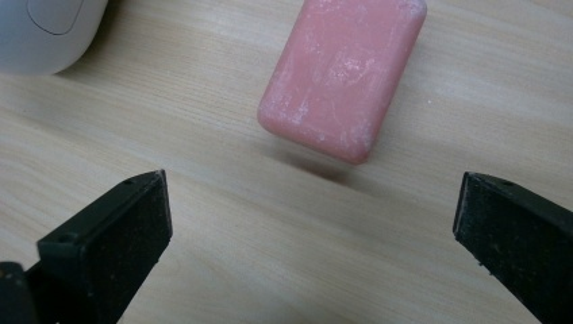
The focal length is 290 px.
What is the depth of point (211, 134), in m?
0.161
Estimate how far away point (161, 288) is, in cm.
15.7
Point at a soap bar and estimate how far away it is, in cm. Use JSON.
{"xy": [343, 77], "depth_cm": 12.1}
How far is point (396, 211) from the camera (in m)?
0.141
